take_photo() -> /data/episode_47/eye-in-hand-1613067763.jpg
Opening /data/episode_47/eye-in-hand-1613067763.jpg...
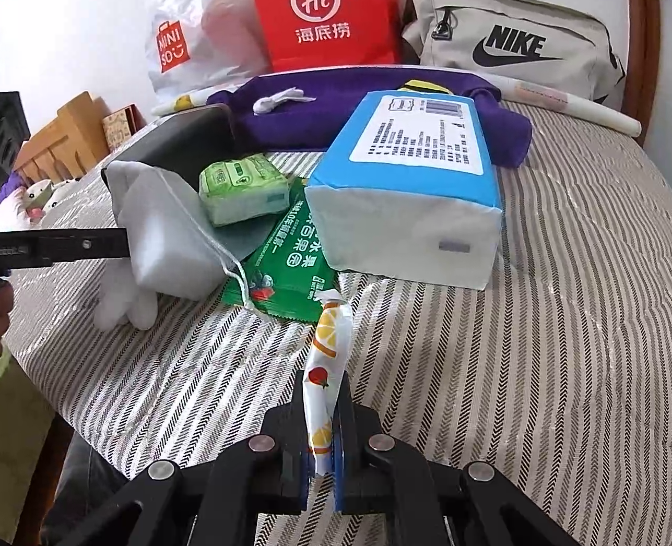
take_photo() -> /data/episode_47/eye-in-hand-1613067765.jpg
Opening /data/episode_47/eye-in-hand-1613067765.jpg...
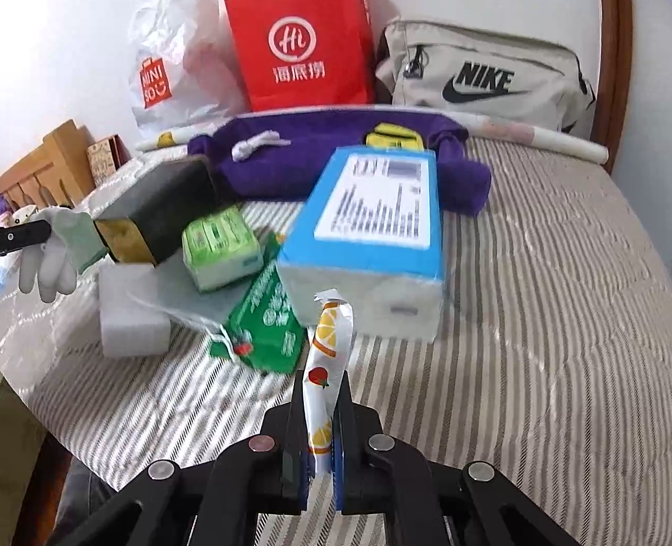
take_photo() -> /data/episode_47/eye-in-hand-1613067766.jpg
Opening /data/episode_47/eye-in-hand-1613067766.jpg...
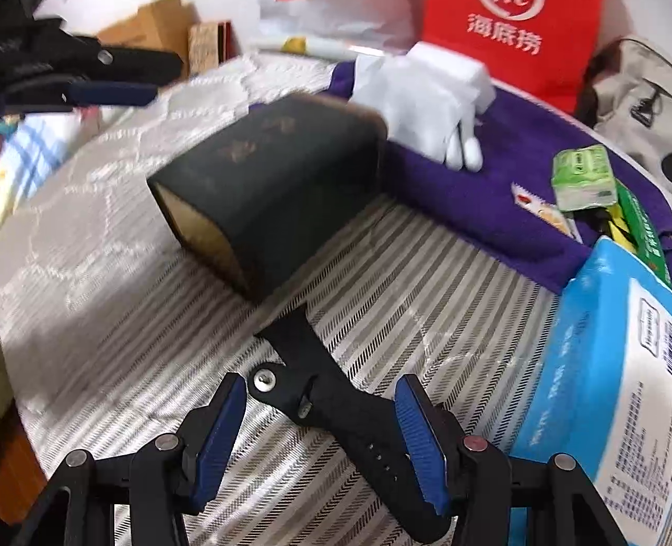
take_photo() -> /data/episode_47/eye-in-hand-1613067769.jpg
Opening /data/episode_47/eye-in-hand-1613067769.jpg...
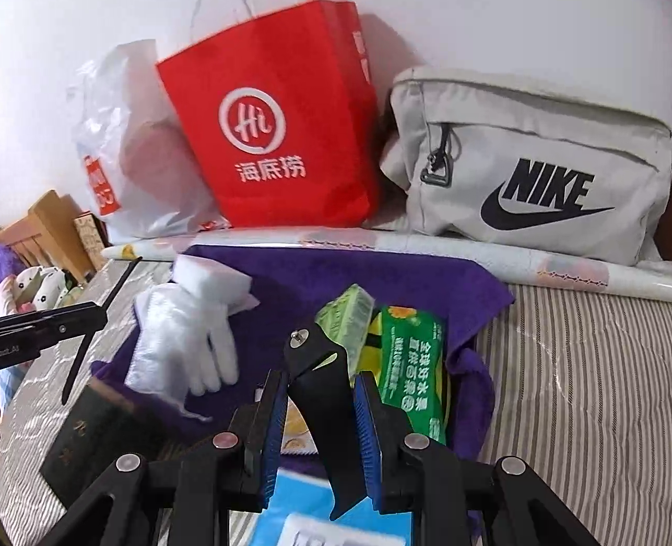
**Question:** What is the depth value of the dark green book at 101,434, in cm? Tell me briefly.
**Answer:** The depth is 18.1cm.

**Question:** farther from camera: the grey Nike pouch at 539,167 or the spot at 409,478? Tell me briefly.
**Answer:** That would be the grey Nike pouch at 539,167.

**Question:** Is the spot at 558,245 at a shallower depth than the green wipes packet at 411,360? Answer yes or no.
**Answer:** no

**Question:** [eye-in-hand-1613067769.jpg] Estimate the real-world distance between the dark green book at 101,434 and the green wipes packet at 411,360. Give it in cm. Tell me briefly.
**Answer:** About 25.3cm.

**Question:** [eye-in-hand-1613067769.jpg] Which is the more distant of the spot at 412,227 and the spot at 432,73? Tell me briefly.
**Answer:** The spot at 412,227 is further.

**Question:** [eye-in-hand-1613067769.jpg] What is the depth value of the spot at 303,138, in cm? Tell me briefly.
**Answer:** Somewhere near 33.0cm.

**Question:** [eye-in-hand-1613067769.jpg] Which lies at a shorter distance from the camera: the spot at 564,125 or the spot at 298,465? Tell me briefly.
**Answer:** The closer one is the spot at 298,465.

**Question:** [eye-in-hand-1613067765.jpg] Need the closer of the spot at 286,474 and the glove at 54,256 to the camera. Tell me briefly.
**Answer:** It's the spot at 286,474.

